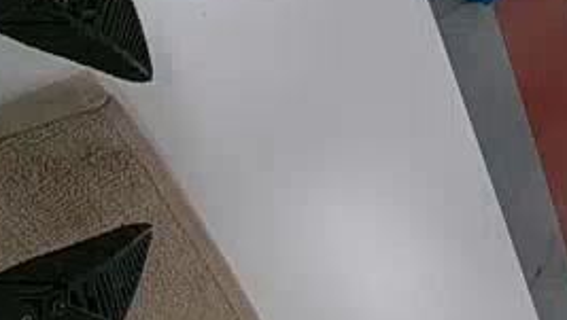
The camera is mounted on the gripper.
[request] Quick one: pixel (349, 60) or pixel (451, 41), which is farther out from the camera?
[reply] pixel (451, 41)
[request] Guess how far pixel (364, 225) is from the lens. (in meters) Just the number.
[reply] 0.308
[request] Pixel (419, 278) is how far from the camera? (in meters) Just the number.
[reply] 0.337
